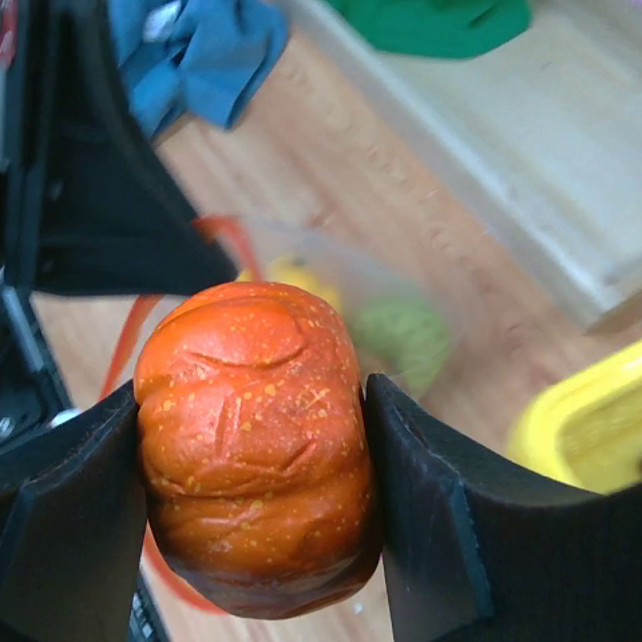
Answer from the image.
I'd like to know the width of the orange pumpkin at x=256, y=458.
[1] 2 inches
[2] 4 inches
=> [1]
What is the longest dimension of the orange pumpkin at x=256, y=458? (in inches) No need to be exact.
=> 3 inches
